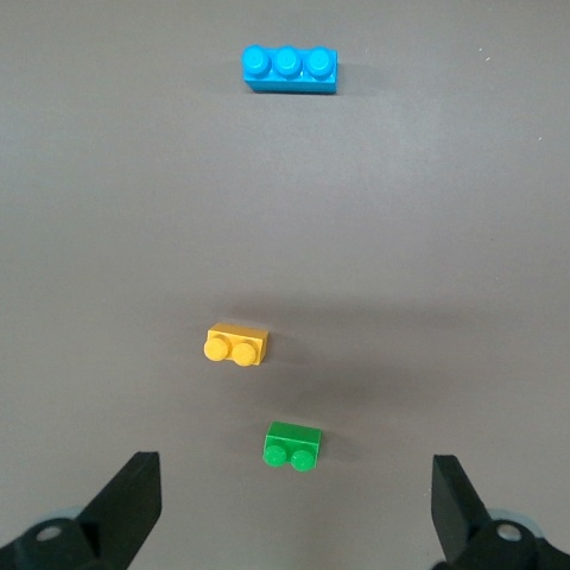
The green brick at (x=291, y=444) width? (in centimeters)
6.3 cm.
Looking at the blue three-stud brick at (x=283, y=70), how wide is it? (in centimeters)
4.7 cm.
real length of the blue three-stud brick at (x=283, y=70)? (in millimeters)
92 mm.
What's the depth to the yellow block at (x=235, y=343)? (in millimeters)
510 mm.
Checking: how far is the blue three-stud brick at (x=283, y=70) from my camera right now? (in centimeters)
45.3 cm.
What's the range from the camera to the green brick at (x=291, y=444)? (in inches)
20.8 in.
